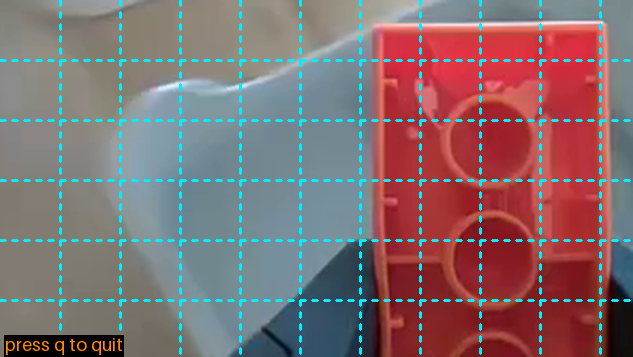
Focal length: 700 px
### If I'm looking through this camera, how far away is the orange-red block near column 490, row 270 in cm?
Measured from the camera, the orange-red block near column 490, row 270 is 8.7 cm away.

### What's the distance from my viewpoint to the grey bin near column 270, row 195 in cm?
Relative to the camera, the grey bin near column 270, row 195 sits at a depth of 25.3 cm.

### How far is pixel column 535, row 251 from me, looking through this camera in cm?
The image puts pixel column 535, row 251 at a depth of 8.5 cm.

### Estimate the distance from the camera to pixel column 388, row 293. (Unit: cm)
The scene depth at pixel column 388, row 293 is 8.9 cm.

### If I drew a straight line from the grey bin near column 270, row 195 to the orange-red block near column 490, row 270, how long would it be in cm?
The actual distance between the grey bin near column 270, row 195 and the orange-red block near column 490, row 270 is close to 17.0 cm.

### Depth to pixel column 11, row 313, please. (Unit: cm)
Pixel column 11, row 313 lies at roughly 22.8 cm from the camera.

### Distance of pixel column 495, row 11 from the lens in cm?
The scene depth at pixel column 495, row 11 is 26.5 cm.

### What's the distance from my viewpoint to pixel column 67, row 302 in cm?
The camera is separated from pixel column 67, row 302 by 23.2 cm.

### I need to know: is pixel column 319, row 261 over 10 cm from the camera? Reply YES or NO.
YES.

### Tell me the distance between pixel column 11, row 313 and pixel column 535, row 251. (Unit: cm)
The distance of pixel column 11, row 313 from pixel column 535, row 251 is about 19.0 cm.

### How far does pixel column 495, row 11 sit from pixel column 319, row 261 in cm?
The actual distance between pixel column 319, row 261 and pixel column 495, row 11 is close to 11.9 cm.

